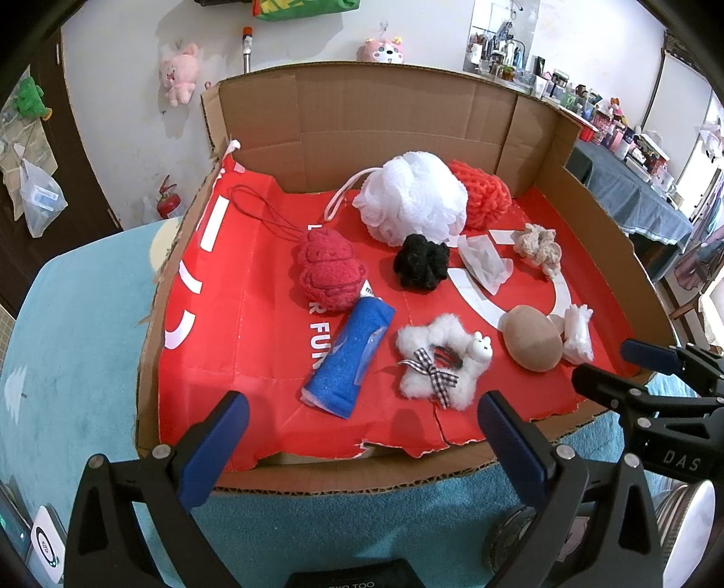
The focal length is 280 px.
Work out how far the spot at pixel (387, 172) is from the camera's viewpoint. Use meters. Looks like 0.182 meters.
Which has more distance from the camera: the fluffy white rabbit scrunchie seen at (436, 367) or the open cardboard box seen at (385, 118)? The open cardboard box is farther.
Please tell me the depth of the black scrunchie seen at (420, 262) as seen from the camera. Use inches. About 7.2 inches.
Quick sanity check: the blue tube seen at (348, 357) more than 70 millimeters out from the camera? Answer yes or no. yes
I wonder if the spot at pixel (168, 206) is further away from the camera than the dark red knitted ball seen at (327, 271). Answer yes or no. yes
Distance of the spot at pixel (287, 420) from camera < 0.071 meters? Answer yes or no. no
